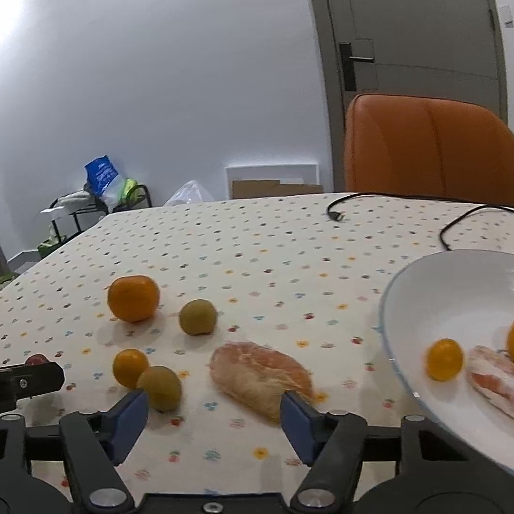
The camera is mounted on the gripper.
Operator: Length of the straight line joining the peeled pale segment at (254, 373) and the white plate at (465, 296)?
[A] 50.1 cm [B] 86.5 cm [C] 29.0 cm [D] 16.8 cm
Robot: D
Operator: To grasp the small orange fruit at (132, 296), what opening width is needed?
[A] 2.6 cm [B] 4.3 cm
Robot: B
